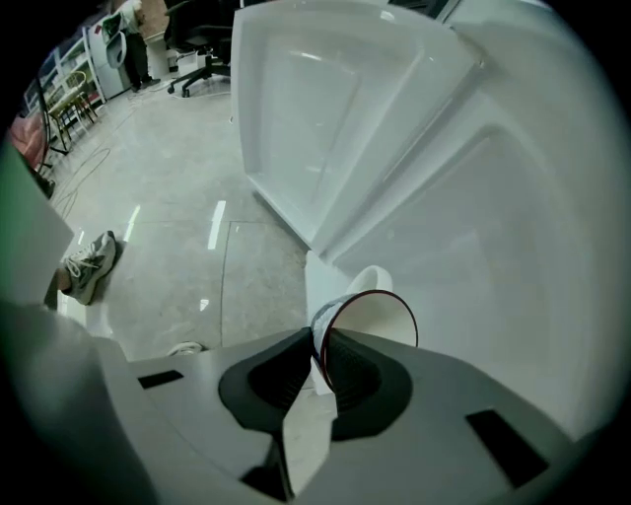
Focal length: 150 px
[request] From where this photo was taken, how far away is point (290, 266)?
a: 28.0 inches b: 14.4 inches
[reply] b
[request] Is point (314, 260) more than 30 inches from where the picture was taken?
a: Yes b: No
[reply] b
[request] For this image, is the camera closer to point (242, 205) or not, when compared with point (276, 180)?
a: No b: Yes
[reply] a
